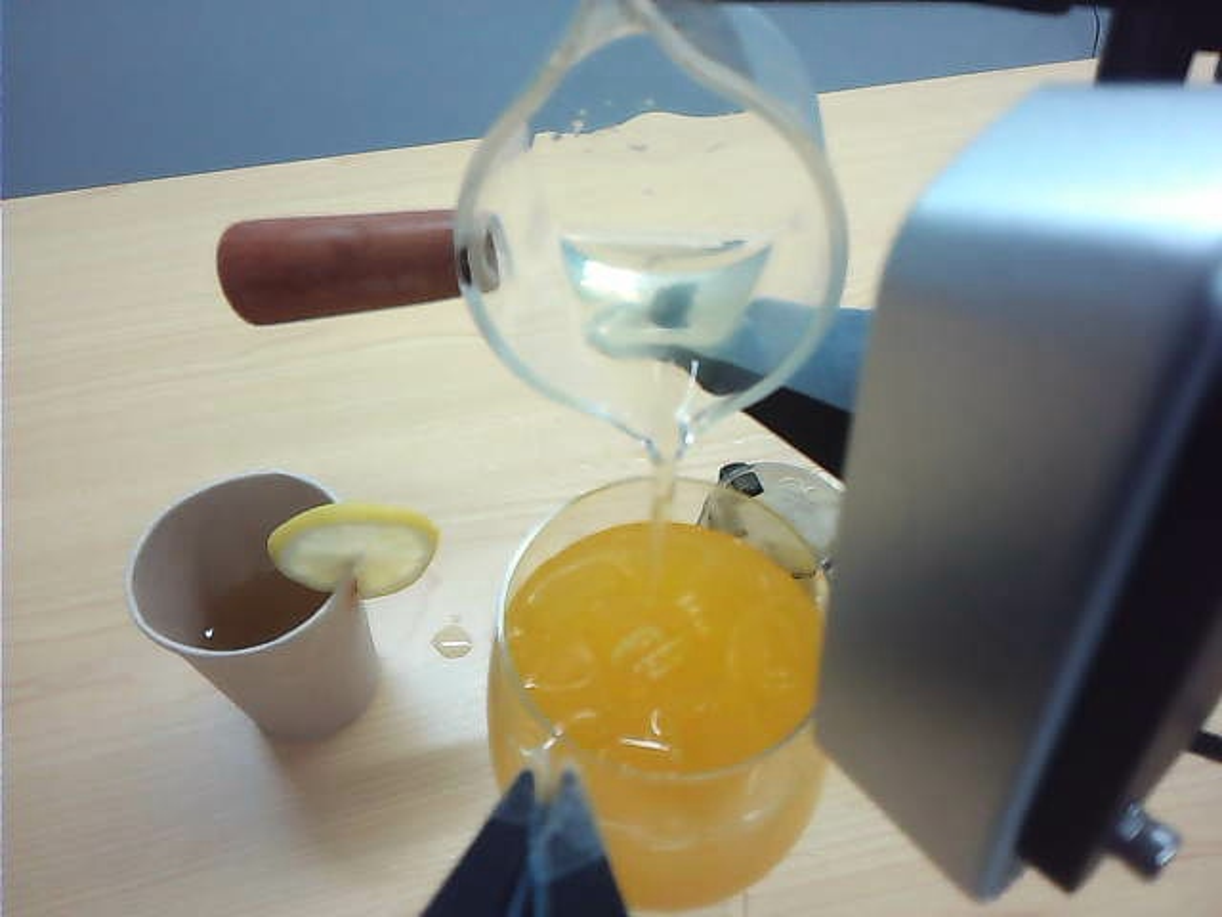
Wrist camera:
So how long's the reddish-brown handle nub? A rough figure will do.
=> ~41 mm
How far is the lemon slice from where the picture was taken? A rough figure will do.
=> ~288 mm
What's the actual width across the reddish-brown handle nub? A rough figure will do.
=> ~17 mm
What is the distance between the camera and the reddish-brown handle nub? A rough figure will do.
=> ~151 mm
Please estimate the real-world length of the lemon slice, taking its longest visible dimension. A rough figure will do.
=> ~52 mm
